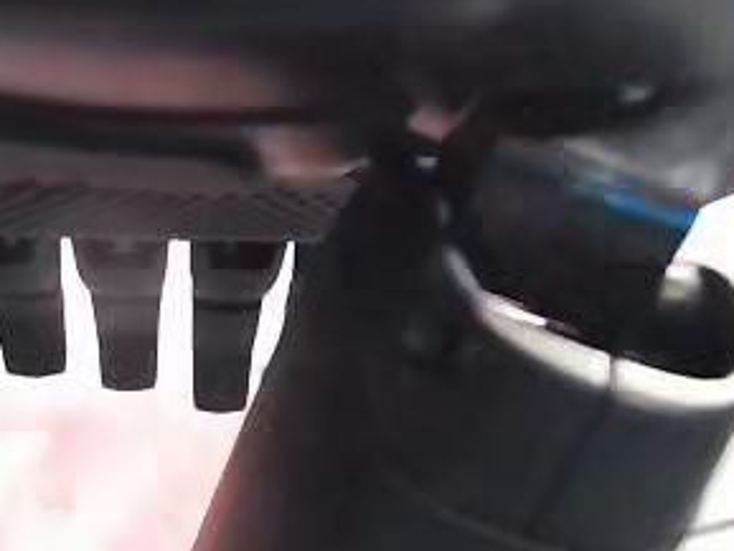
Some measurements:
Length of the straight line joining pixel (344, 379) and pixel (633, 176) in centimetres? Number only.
2.2
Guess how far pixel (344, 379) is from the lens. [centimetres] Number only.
5.2
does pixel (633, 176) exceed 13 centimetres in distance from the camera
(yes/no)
no
